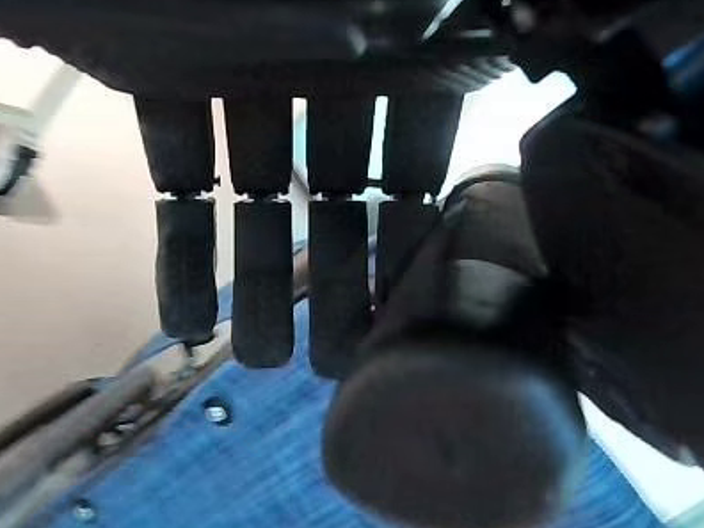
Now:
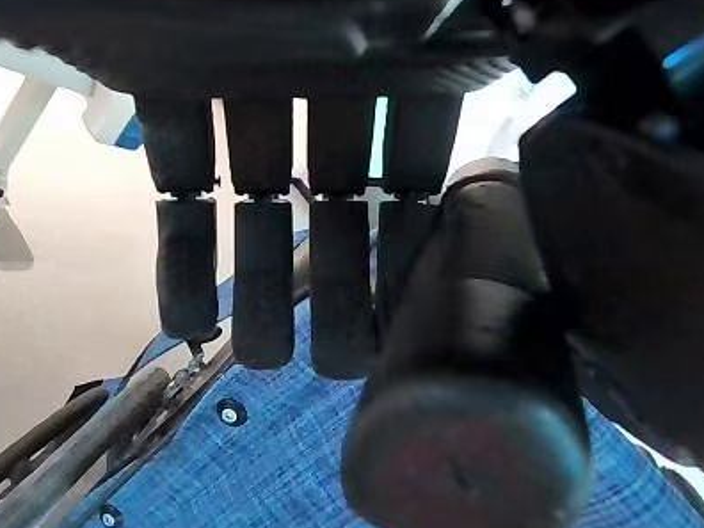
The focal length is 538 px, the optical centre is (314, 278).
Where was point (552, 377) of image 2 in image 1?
on the gripper
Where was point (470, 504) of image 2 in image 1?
on the gripper
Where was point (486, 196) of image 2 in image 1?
on the gripper
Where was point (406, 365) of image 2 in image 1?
on the gripper
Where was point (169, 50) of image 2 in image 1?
on the gripper
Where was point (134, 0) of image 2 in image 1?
on the gripper
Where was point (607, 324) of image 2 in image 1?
on the gripper
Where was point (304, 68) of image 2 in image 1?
on the gripper
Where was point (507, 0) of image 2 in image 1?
on the gripper
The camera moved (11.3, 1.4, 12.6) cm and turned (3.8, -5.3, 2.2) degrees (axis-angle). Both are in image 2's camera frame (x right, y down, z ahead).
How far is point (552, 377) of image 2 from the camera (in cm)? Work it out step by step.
Same point in image 1: it moves with the camera, so can't triangulate
Depth by eye ≈ 6.3 cm
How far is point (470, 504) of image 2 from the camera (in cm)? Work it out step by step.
Same point in image 1: it moves with the camera, so can't triangulate
Depth by eye ≈ 6.2 cm
